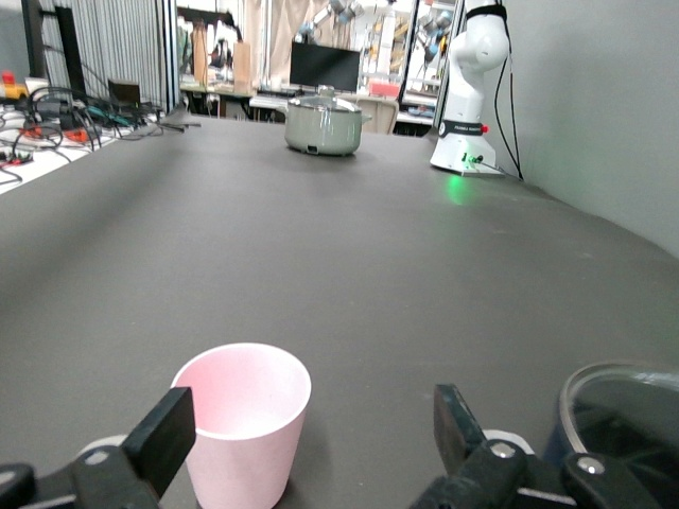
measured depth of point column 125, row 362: 35 cm.
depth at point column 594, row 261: 68 cm.
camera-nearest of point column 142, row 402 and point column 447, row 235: Point column 142, row 402.
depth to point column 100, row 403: 30 cm.
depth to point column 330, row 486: 26 cm.
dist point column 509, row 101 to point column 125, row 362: 129 cm.
